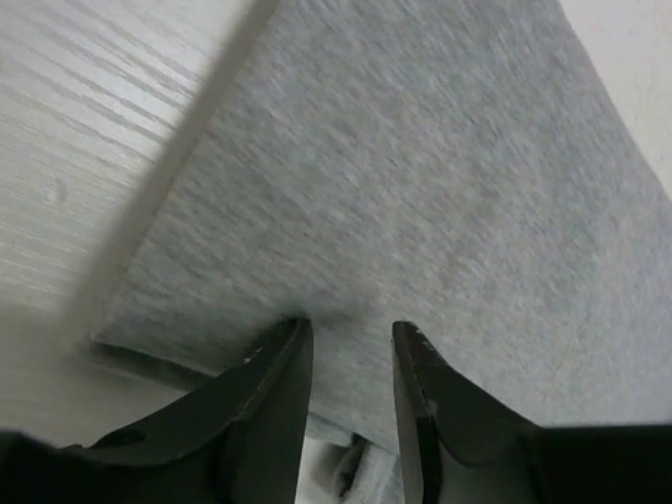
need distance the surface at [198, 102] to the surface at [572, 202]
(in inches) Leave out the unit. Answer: 6.7
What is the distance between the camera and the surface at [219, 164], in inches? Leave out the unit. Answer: 5.3
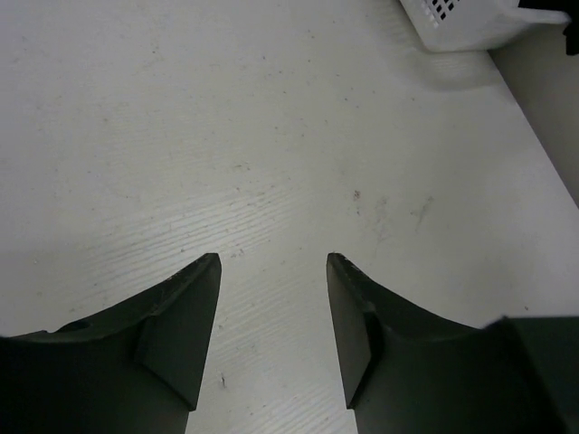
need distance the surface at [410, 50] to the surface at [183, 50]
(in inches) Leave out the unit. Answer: 11.9
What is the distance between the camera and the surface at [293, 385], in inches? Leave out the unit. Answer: 10.0
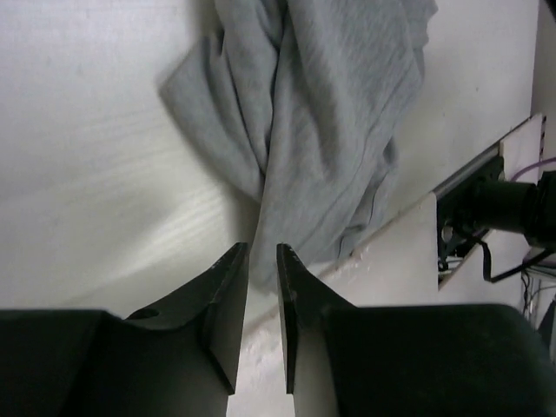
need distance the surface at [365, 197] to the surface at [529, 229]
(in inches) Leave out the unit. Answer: 10.0
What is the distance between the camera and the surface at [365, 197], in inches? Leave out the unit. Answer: 9.3
